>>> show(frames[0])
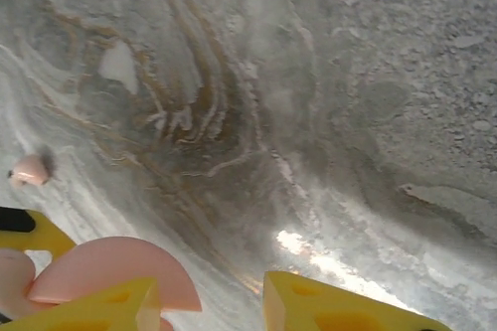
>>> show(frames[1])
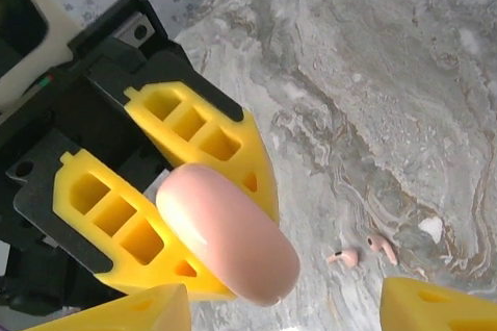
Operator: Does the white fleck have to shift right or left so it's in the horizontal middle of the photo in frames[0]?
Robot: right
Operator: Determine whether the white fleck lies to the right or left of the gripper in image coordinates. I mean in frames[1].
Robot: right
